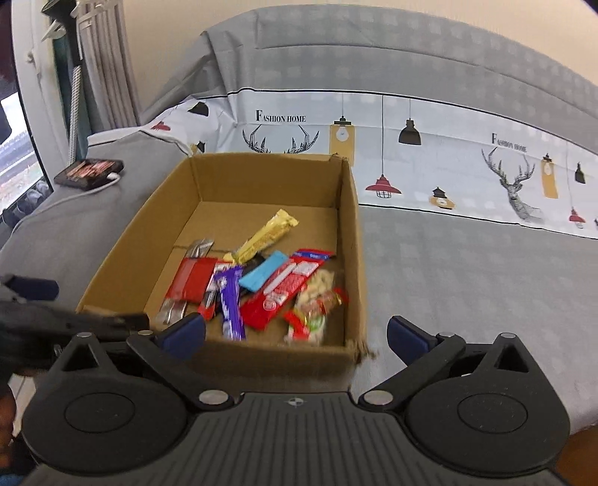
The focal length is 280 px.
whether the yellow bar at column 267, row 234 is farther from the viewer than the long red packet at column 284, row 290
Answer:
Yes
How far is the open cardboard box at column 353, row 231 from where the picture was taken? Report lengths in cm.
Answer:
Around 31.4 cm
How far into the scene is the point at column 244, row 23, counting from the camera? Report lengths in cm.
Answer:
Around 54.1 cm
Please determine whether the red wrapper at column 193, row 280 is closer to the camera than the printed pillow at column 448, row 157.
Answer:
Yes
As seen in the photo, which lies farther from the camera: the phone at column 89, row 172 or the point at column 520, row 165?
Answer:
The point at column 520, row 165
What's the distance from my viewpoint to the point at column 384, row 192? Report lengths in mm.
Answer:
Around 585 mm
